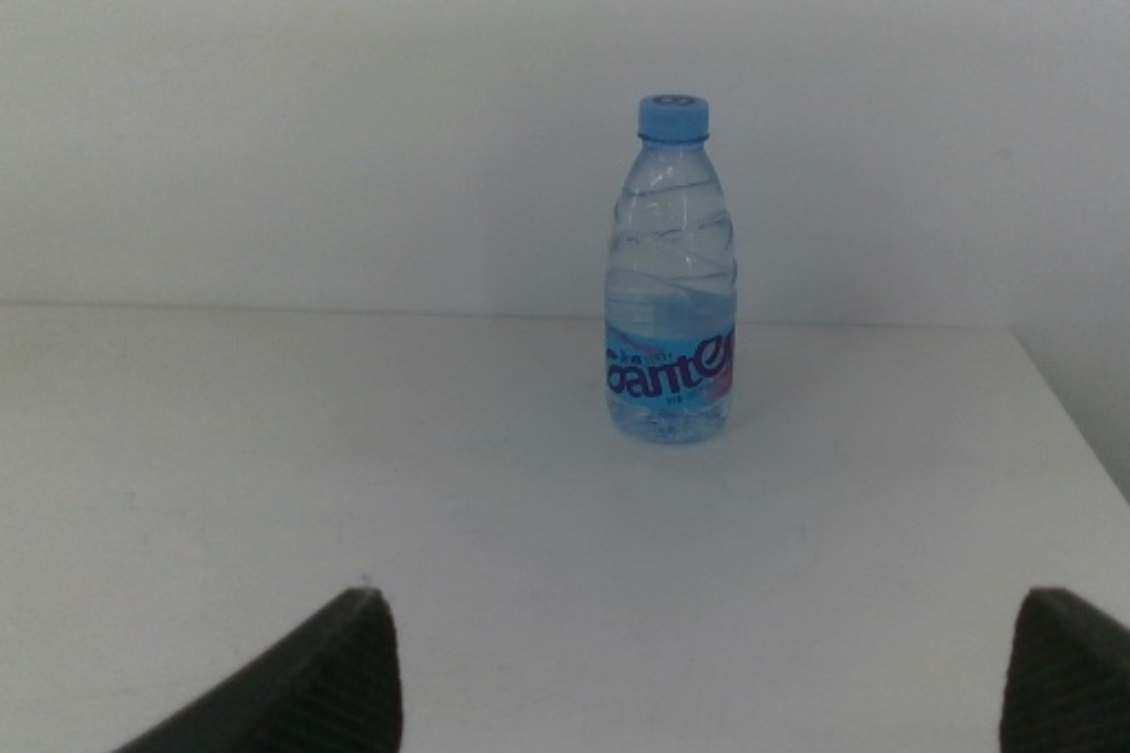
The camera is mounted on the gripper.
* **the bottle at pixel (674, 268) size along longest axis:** 169 millimeters.
